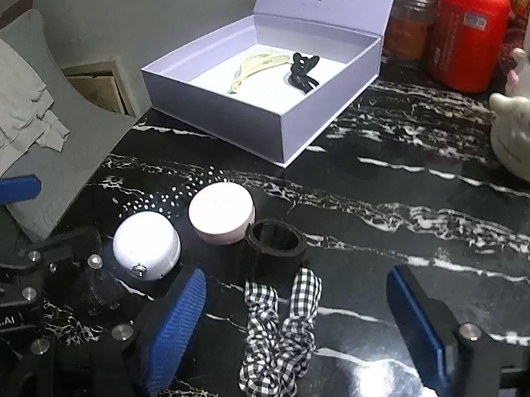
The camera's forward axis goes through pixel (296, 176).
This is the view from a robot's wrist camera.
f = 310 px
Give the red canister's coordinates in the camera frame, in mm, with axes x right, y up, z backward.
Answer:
(224, 194, -317)
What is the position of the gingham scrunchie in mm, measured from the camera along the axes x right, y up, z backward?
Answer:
(-8, -88, -166)
